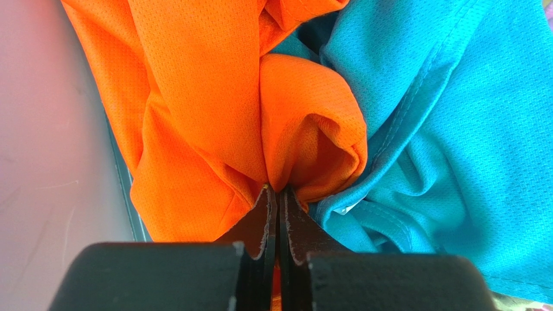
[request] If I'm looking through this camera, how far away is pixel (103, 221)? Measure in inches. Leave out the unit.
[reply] 5.8
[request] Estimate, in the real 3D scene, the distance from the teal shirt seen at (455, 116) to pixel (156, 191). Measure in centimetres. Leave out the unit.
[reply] 13.5
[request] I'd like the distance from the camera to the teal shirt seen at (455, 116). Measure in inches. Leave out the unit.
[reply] 4.2
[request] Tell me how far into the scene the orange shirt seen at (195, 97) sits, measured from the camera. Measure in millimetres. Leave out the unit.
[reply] 111
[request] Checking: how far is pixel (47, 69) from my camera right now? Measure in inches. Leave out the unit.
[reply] 4.7
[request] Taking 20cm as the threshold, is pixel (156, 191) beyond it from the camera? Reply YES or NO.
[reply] NO.
